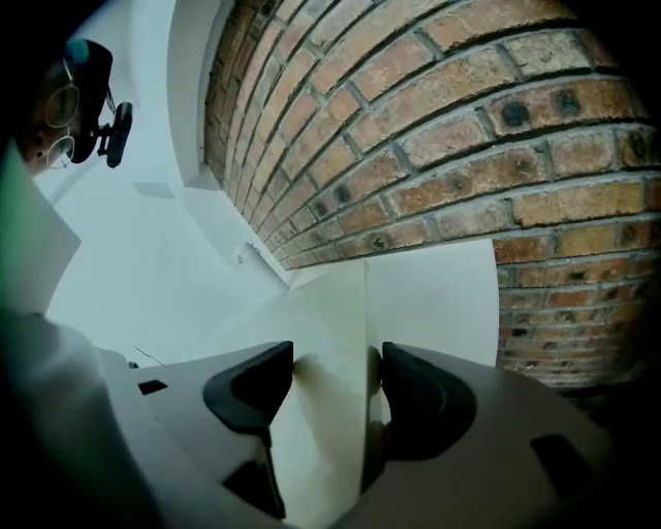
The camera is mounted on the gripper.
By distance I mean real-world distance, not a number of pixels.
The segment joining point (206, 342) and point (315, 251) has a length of 710 millimetres.
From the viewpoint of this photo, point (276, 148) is 316 millimetres away.
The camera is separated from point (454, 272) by 189 millimetres.
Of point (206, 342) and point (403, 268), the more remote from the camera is point (206, 342).
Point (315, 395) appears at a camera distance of 95 millimetres.
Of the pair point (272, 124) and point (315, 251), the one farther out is point (315, 251).
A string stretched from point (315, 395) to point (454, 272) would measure 227 millimetres.
